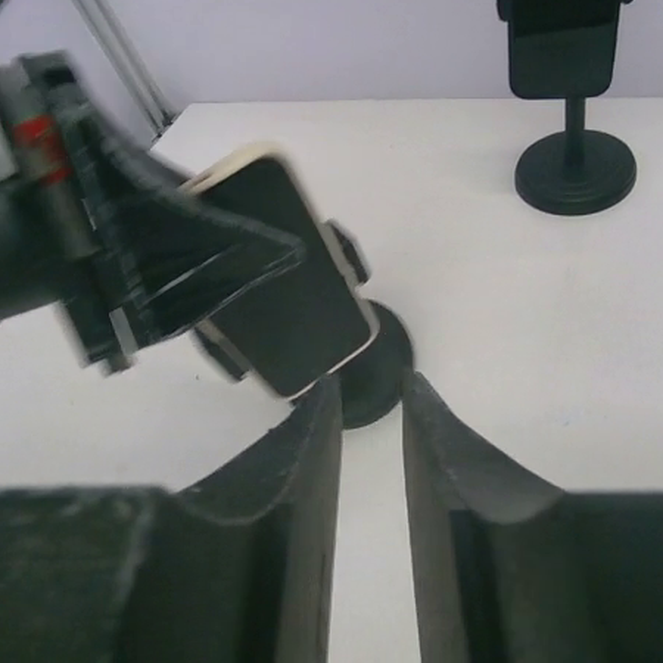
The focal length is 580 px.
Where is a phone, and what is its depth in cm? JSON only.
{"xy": [562, 15], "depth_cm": 39.8}
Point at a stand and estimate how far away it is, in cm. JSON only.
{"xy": [575, 173], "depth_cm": 54.5}
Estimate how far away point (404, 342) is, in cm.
47.5
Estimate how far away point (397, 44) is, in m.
0.67
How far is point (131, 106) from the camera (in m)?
0.85
